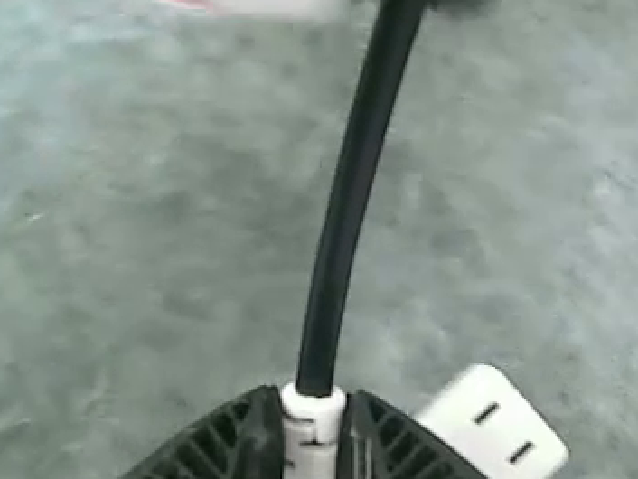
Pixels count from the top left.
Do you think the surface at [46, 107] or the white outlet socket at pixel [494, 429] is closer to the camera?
The white outlet socket at pixel [494, 429].
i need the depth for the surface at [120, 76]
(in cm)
22.9cm or so.
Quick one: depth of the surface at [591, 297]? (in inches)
Looks like 8.7in.
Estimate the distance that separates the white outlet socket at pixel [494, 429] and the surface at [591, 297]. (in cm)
Roughly 5.7cm in a straight line.
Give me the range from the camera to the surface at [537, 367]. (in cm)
Close to 21.5cm.
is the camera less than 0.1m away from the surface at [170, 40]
No.
